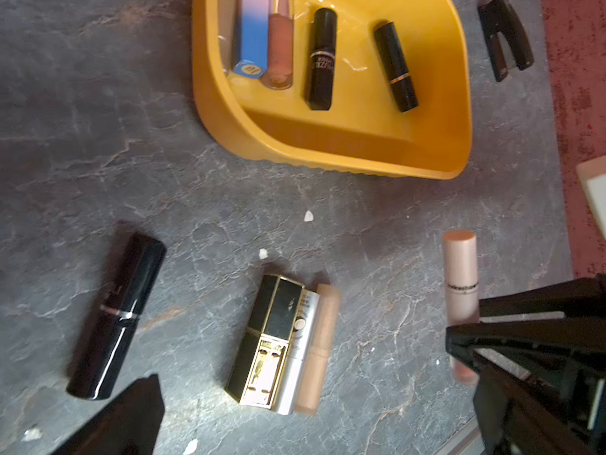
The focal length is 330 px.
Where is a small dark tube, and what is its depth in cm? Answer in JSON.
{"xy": [120, 309], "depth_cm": 16.9}
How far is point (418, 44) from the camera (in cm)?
33.6
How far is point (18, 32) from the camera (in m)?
0.168
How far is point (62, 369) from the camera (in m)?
0.168
